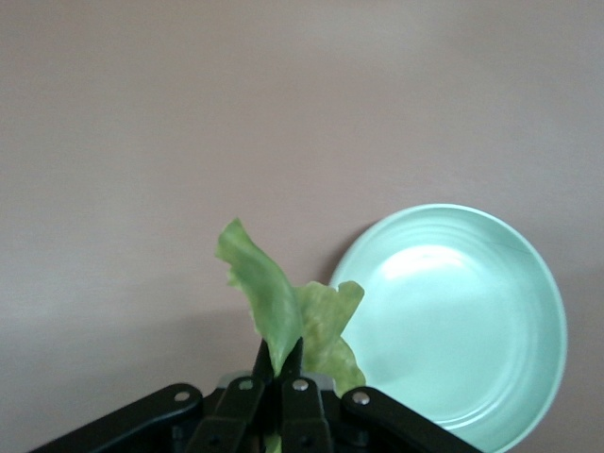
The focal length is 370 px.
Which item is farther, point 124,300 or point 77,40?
point 77,40

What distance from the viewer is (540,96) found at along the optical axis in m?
0.359

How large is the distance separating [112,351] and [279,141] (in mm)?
216

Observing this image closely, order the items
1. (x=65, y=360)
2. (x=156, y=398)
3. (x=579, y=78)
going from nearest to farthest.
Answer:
(x=156, y=398) → (x=65, y=360) → (x=579, y=78)

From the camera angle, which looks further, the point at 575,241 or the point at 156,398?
the point at 575,241

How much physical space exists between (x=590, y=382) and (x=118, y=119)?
1.551ft

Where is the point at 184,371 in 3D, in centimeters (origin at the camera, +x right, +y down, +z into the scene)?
(-9.4, 11.0, 28.5)

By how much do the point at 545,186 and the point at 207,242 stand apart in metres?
0.319

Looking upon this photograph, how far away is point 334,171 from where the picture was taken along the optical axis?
0.321 metres

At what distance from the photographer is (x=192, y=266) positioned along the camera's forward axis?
29.6 centimetres

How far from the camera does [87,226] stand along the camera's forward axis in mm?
289

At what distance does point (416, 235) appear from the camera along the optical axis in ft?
1.018

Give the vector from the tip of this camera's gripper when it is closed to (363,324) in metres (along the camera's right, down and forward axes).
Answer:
(0.058, 0.014, 0.133)

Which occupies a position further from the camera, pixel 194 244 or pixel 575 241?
pixel 575 241

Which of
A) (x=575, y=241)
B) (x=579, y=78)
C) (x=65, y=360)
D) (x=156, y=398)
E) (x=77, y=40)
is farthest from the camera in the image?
(x=579, y=78)

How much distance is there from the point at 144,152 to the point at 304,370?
0.234 meters

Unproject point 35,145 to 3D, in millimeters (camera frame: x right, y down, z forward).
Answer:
(-217, -68, 291)

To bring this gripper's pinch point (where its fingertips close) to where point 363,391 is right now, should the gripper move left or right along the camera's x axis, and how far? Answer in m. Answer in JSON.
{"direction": "right", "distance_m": 0.029}

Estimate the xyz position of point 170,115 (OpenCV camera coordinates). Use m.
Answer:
(-0.114, -0.097, 0.308)

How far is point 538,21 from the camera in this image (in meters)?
0.370

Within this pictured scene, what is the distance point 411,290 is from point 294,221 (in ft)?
0.378

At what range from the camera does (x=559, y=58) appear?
1.205 feet

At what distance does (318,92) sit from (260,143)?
0.072m

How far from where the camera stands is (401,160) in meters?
0.331

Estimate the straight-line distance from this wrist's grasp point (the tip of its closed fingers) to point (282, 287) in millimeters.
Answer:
40

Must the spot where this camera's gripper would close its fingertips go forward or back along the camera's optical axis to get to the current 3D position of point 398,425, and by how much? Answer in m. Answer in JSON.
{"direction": "back", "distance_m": 0.066}

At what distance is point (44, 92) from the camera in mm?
297
